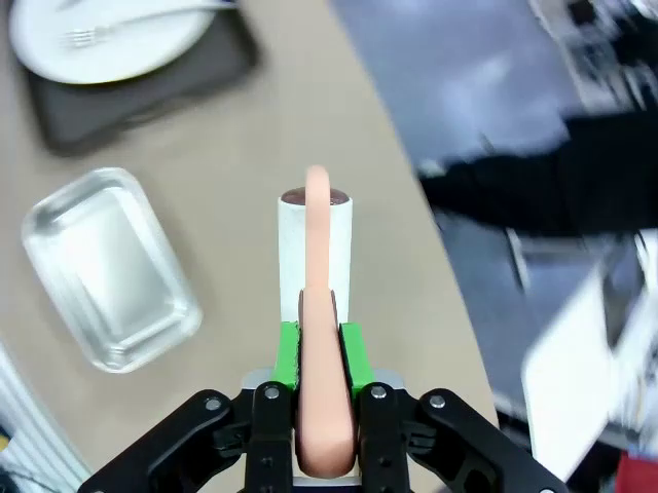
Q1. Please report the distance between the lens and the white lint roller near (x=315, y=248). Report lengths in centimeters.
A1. Approximately 17.1 cm.

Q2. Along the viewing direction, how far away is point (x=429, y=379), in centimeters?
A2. Point (x=429, y=379) sits about 54.2 cm away.

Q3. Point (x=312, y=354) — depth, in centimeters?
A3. 12.6 cm.

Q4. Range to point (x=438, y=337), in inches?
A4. I'd say 21.6 in.

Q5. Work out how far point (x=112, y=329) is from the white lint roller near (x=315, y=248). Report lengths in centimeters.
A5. roughly 31.5 cm

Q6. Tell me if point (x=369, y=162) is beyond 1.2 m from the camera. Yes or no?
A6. no

